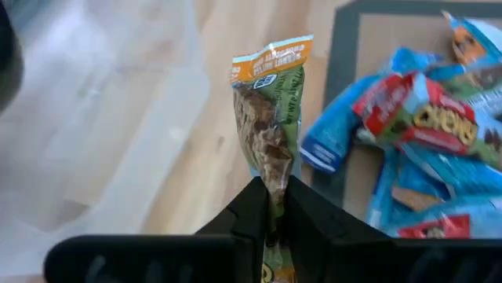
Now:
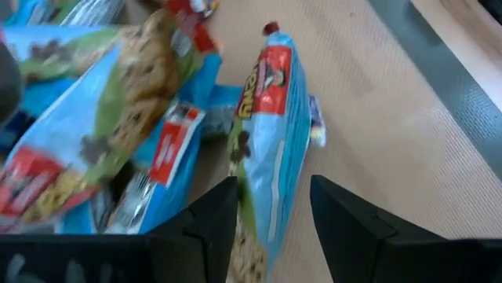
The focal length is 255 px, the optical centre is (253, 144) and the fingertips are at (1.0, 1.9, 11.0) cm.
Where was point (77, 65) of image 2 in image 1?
[498, 158]
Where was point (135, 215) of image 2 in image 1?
out of view
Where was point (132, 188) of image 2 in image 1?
out of view
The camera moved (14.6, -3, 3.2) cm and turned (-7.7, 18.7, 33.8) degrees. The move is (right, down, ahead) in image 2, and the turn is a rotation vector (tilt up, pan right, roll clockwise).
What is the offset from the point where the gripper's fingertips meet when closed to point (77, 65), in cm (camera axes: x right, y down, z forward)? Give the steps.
Same point in image 1: (498, 158)
Lens distortion: small
Without the rotation = (498, 158) rotated by (7.7, -18.7, -33.8) degrees = (346, 32)
Shift in x = 346 - 77 = 269 px
Pixels from centre = 346 - 253 = 93 px
Depth = (focal length · move right - pixels from centre · move ahead) / shift = (255 · 14.6 - 93 · 3.2) / 269 = (3723 - 297.6) / 269 = 3425.4 / 269 = 12.7 cm
Right of the camera = (x - centre x) · depth / focal length = (77 - 253) · 12.7 / 255 = -8.8 cm
Down from the camera = (y - centre y) · depth / focal length = (65 - 144) · 12.7 / 255 = -3.9 cm
Offset = (right, down, depth) - fingertips = (-8.8, -3.9, 12.7) - (1.0, 1.9, 11.0) = (-9.8, -5.8, 1.7) cm
Would the fingertips close on that exact spot? no
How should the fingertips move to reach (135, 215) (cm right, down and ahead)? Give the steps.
Same point in image 1: out of view, so can't triangulate
Depth by eye ≈ 11.9 cm
Right of the camera = (x - centre x) · depth / focal length = (135 - 253) · 11.9 / 255 = -5.5 cm
Down from the camera = (y - centre y) · depth / focal length = (215 - 144) · 11.9 / 255 = 3.3 cm
Offset = (right, down, depth) - fingertips = (-5.5, 3.3, 11.9) - (1.0, 1.9, 11.0) = (-6.5, 1.4, 0.9) cm
Would the fingertips close on that exact spot? no
